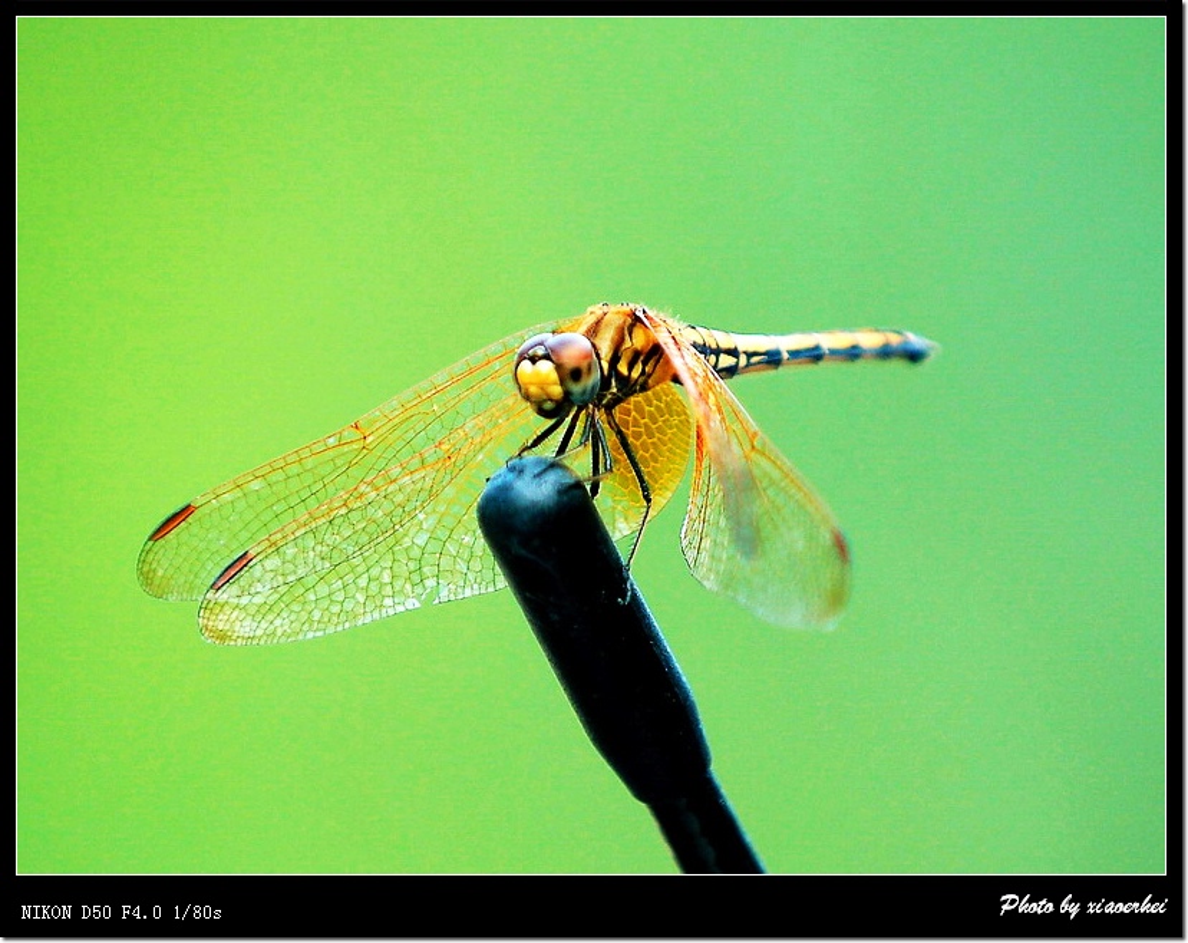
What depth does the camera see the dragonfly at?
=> 0.103 meters.
